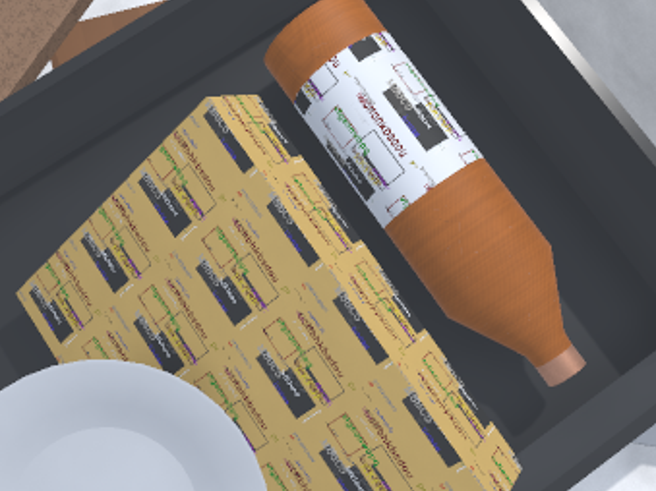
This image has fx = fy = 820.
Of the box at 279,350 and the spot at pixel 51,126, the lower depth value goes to the box at 279,350.
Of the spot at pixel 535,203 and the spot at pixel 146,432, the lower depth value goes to the spot at pixel 146,432.
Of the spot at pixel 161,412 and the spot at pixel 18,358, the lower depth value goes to the spot at pixel 161,412.
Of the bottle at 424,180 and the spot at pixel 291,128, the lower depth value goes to the bottle at 424,180.
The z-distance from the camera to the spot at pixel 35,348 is 61.1 centimeters.
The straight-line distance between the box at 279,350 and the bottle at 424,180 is 16.1 centimeters.
